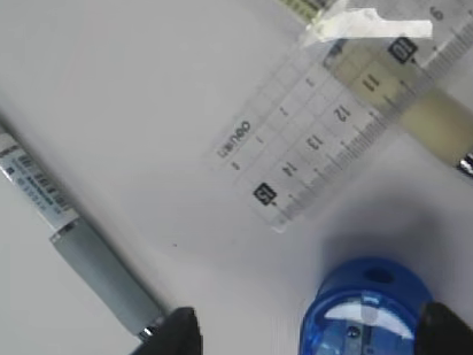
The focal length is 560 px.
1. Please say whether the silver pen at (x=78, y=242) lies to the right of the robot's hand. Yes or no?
No
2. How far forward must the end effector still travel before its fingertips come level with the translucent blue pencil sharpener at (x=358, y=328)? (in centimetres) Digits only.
2.0
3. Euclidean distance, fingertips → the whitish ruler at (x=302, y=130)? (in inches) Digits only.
1.8
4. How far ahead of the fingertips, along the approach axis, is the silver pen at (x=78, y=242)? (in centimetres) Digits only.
5.7
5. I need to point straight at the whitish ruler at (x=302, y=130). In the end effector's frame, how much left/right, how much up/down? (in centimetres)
right 0.1; up 3.3
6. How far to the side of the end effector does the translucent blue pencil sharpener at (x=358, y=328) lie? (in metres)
right 0.015
